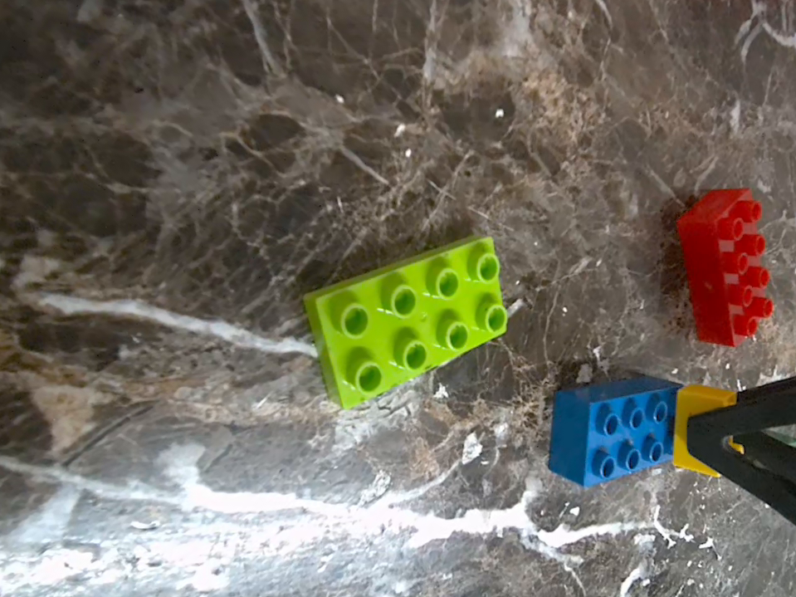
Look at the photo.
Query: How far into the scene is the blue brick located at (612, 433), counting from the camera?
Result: 0.220 metres
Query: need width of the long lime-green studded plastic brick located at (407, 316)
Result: 0.031 metres
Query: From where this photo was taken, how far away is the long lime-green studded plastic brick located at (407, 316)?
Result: 0.163 metres
